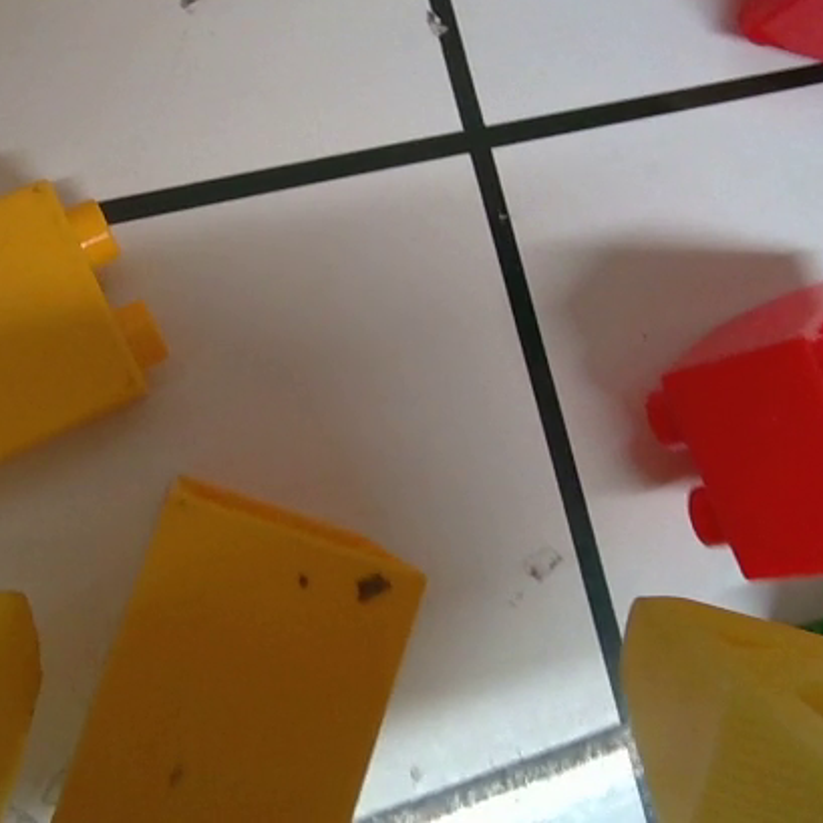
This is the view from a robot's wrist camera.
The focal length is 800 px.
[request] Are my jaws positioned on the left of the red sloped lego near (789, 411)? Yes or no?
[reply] Yes.
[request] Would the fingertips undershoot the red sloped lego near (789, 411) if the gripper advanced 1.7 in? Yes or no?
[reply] No.
